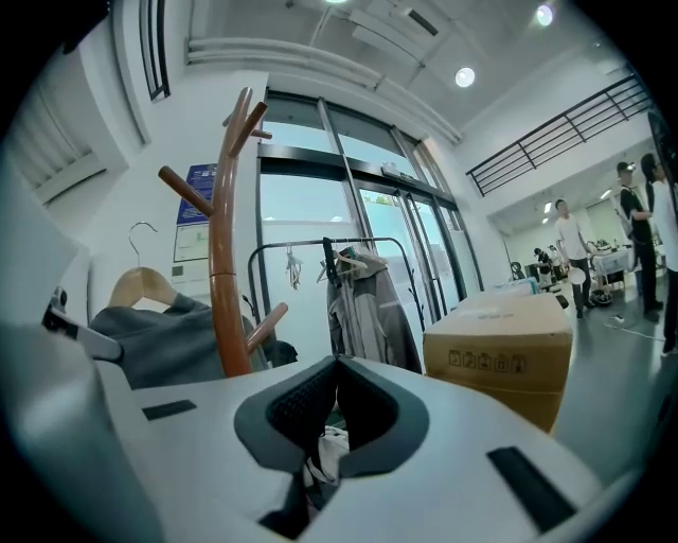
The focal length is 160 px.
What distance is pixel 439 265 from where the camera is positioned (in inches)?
80.36

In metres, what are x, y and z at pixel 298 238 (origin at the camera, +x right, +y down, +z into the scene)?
(-0.344, -0.299, 1.277)

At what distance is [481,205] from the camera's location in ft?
9.83

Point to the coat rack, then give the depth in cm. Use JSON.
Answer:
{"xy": [227, 265], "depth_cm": 16.4}

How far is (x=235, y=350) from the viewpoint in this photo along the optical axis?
147mm

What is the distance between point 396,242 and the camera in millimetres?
1181

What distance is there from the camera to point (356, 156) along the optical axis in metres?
1.82

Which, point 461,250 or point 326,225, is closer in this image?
point 326,225

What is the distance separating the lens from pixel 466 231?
276.7 centimetres

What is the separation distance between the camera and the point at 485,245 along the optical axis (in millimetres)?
2515

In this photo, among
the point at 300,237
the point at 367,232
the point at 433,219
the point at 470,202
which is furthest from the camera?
the point at 470,202

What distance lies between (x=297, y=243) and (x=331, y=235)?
23.94 inches

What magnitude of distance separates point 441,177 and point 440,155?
0.59m

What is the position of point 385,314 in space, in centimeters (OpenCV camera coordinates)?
(22.4, 20.0, 76.3)

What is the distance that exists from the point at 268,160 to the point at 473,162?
16.806ft

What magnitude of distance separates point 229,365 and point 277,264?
98.7 centimetres

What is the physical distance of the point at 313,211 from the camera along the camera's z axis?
141.2 centimetres

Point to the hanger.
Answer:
(143,283)

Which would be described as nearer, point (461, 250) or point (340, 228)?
point (340, 228)
